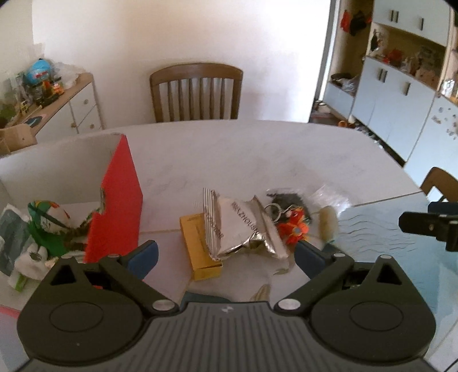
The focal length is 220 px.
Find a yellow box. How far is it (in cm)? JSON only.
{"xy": [205, 267], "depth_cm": 20.2}
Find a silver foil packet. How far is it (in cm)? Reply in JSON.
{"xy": [236, 224], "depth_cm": 22.6}
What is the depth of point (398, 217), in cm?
29.6
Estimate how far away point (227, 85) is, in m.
0.98
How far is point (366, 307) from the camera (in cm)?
4.8
